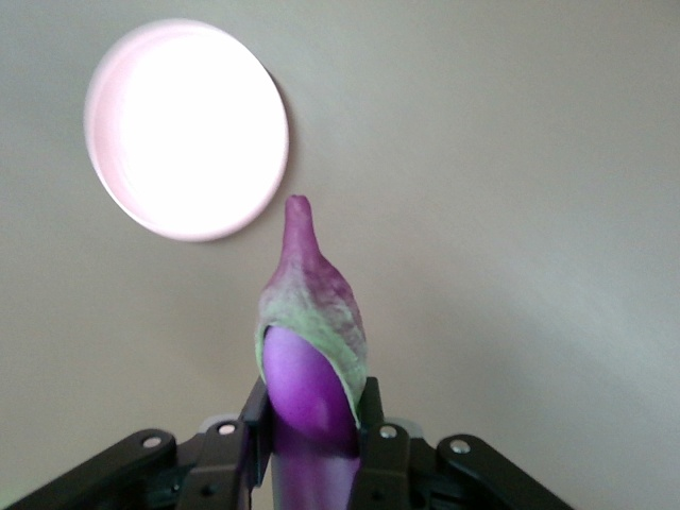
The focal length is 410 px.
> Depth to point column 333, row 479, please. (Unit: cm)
About 12.8 cm
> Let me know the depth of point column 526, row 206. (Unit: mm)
About 395 mm
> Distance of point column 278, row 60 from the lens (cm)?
About 39.6 cm
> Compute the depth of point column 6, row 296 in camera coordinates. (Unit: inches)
About 18.5 in
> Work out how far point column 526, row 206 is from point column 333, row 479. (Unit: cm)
About 34.3 cm
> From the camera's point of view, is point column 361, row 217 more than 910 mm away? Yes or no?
No
